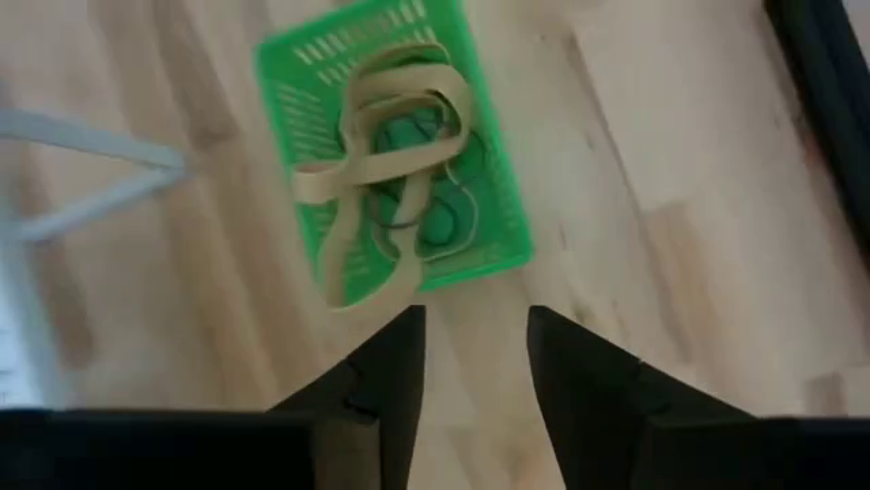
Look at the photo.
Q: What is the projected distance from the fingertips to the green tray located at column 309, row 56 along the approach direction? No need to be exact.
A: about 17 cm
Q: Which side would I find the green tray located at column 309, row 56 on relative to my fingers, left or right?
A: left
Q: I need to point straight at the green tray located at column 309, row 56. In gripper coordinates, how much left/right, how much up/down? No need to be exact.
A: 8 cm to the left and 7 cm up
